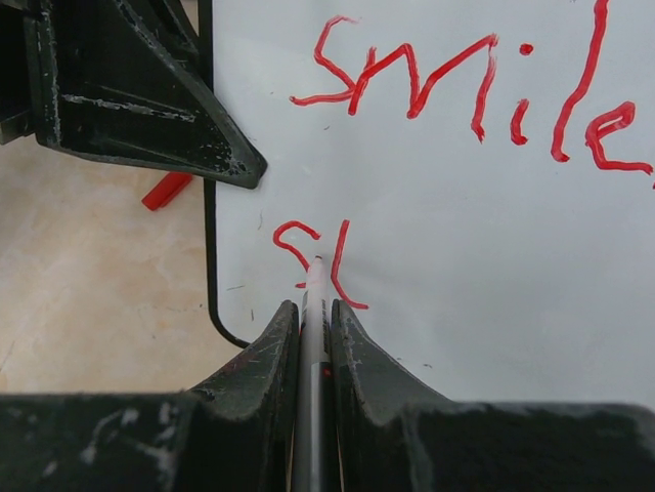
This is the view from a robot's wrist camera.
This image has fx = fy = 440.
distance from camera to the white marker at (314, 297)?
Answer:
6.4 inches
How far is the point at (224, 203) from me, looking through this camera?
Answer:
8.3 inches
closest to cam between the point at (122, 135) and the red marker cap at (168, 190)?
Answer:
the point at (122, 135)
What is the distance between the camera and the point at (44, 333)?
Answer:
11.3 inches
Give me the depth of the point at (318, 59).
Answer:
6.5 inches
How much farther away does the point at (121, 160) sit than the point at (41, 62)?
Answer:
1.1 inches
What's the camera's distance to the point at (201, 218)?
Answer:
12.3 inches
